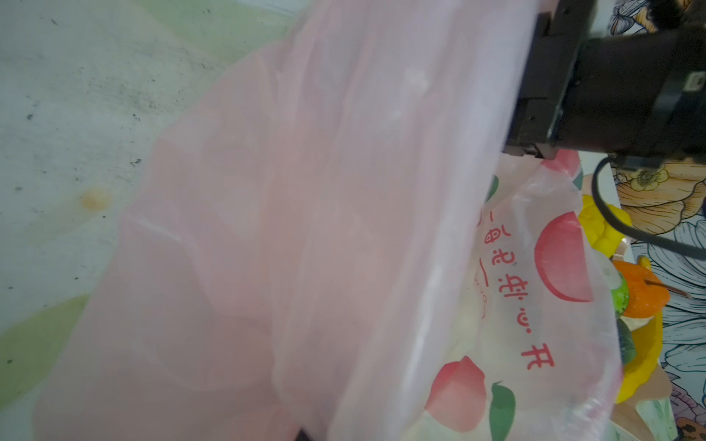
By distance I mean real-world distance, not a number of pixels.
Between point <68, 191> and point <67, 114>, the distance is 4 centimeters.
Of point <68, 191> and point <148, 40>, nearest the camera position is point <68, 191>.
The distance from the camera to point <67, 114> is 13 centimeters.
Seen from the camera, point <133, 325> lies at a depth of 12 centimeters.
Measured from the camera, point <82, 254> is 12 centimeters away.
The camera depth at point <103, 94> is 14 centimeters.
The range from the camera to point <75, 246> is 12 centimeters.
